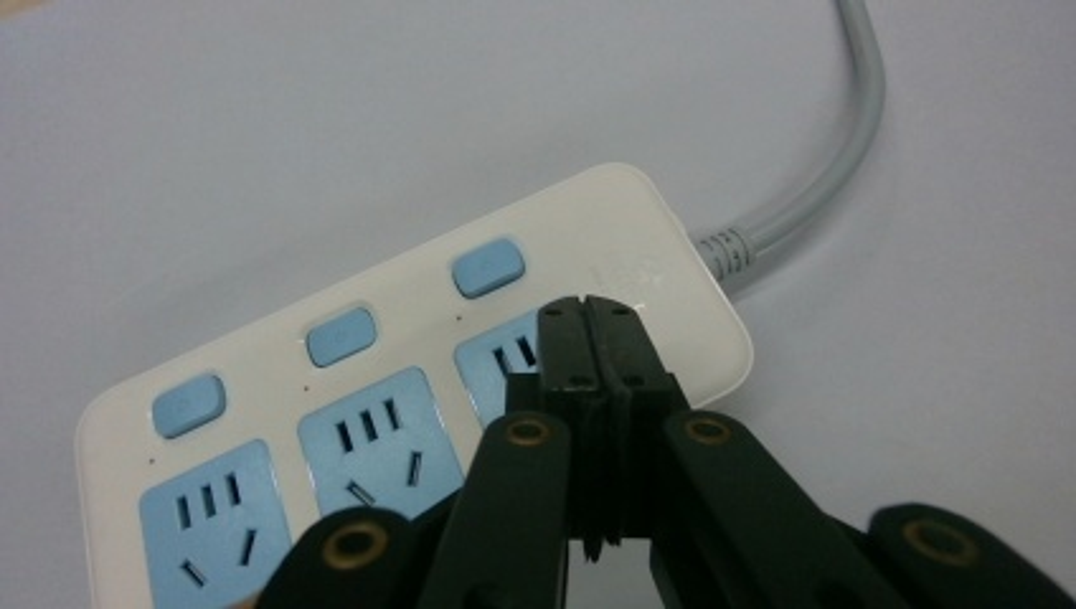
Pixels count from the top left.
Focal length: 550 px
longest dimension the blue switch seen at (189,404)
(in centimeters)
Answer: 1.9 centimeters
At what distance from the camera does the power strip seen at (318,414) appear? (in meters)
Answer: 0.135 meters
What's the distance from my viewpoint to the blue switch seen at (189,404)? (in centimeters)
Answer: 13.8 centimeters
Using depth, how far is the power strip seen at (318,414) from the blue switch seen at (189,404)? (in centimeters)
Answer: 3.4 centimeters
